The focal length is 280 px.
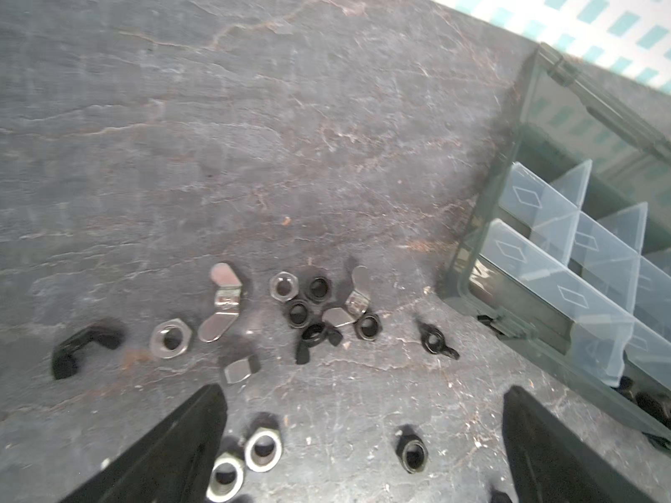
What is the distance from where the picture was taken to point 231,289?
0.704ft

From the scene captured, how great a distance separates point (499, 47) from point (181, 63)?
400 mm

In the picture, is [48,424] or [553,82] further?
[553,82]

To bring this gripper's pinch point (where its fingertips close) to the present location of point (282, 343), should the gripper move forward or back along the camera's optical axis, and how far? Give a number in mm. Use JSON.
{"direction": "forward", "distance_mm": 129}

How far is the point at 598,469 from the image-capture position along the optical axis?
2.31 inches

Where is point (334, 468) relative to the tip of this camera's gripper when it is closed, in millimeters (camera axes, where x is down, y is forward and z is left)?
(99, 112, 9)

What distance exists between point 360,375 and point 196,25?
1.139 ft

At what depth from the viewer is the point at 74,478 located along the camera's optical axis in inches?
7.33

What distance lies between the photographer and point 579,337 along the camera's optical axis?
256 millimetres

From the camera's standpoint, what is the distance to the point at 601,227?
23.9 centimetres

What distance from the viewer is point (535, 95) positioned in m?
0.348

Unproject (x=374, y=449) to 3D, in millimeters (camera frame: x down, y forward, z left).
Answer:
(141, 216, -31)

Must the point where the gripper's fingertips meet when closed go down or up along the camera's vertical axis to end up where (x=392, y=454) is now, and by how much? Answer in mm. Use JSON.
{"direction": "down", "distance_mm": 98}

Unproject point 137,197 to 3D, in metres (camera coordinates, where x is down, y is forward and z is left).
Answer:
(-0.040, 0.235, 0.154)

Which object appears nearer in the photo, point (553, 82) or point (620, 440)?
point (620, 440)

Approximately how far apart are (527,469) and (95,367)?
247 millimetres

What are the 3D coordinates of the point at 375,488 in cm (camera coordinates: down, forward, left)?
(16.3, 20.9, -3.0)

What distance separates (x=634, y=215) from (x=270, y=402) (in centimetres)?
38.6

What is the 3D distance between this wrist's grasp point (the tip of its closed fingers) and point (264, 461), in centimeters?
14.1

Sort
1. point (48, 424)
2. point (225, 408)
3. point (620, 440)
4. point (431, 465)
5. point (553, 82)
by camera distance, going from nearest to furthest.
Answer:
point (225, 408) < point (48, 424) < point (431, 465) < point (620, 440) < point (553, 82)

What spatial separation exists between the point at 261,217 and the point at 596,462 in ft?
0.772

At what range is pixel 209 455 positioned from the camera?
93 mm

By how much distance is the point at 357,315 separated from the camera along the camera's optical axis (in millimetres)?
228

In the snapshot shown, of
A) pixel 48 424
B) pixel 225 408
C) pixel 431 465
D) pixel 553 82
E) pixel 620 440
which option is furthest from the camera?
pixel 553 82

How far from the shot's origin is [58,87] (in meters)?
0.247

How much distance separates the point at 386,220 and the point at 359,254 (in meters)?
0.043

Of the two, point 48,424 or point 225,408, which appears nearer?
point 225,408
